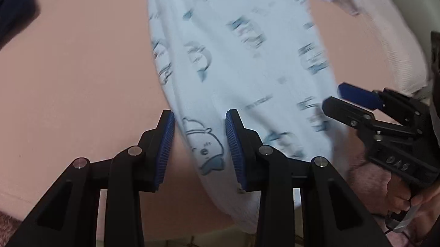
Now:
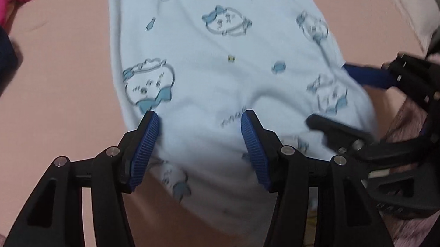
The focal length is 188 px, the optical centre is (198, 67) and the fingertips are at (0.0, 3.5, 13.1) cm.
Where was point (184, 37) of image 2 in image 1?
[211, 35]
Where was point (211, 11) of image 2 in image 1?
[235, 19]
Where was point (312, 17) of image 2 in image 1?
[316, 50]
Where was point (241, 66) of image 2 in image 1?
[252, 72]
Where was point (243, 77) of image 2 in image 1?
[255, 80]
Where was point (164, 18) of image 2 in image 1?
[196, 13]
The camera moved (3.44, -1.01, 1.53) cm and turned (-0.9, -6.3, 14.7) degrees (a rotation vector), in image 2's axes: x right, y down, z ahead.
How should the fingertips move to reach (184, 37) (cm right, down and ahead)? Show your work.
Same point in image 1: (211, 35)
Lens distortion: small
With the camera's turn undone = (211, 35) rotated by (0.9, 6.3, -14.7) degrees = (223, 27)
Shift in x = 223 - 184 = 39 px
Pixels from centre = 223 - 198 = 25 px
Depth = (focal length * move right - pixels from centre * move ahead) / shift = (188 * 3.44 - 25 * 1.53) / 39 = (646.72 - 38.25) / 39 = 608.47 / 39 = 15.6 cm
Right of the camera = (x - centre x) * depth / focal length = (184 - 198) * 15.6 / 188 = -1.2 cm
Down from the camera = (y - centre y) * depth / focal length = (37 - 67) * 15.6 / 188 = -2.5 cm
Offset = (right, down, depth) - fingertips = (-1.2, -2.5, 15.6) - (0.0, 3.5, 13.1) = (-1.2, -6.0, 2.5) cm
Between the fingers? no
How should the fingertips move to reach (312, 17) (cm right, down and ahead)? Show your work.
Same point in image 1: (316, 50)
Lens distortion: significant, but it mostly cancels in the depth
With the camera's turn undone = (316, 50) rotated by (0.9, 6.3, -14.7) degrees = (338, 11)
Shift in x = 338 - 312 = 26 px
Pixels from centre = 338 - 198 = 140 px
Depth = (focal length * move right - pixels from centre * move ahead) / shift = (188 * 3.44 - 140 * 1.53) / 26 = (646.72 - 214.2) / 26 = 432.52 / 26 = 16.6 cm
Right of the camera ≈ 12.0 cm
Down from the camera ≈ -5.3 cm
Offset = (right, down, depth) - fingertips = (12.0, -5.3, 16.6) - (0.0, 3.5, 13.1) = (12.0, -8.8, 3.5) cm
Between the fingers? no
